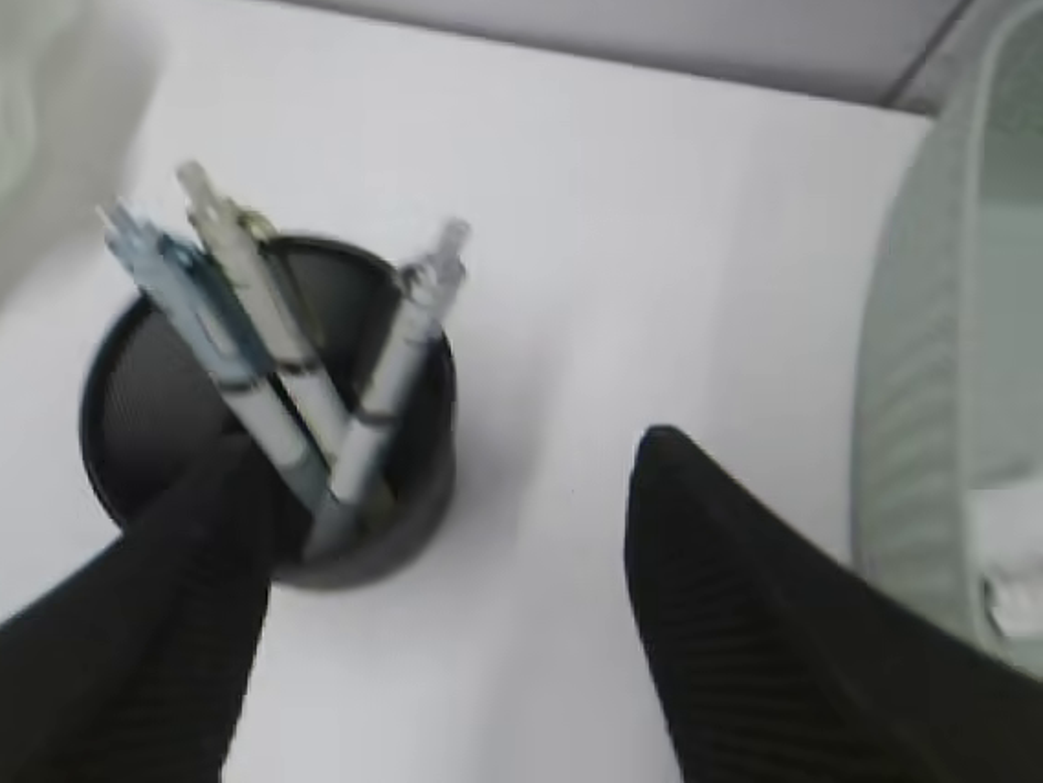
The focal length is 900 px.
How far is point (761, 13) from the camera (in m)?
0.315
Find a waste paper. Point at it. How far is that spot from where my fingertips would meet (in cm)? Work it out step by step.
Where the fingertips would meet: pixel (451, 497), depth ≈ 12.1 cm
Waste paper: pixel (1018, 595), depth ≈ 26.9 cm
Forward = object depth - fingertip depth = 26.9 - 12.1 = 14.8 cm
Right of the fingertips ≈ 16.6 cm
Down from the fingertips ≈ 6.0 cm
Distance = sqrt(forward^2 + right^2 + down^2) = sqrt(14.8^2 + 16.6^2 + 6.0^2) = 23.0 cm
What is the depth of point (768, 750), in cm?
7.5
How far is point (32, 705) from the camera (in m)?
0.064
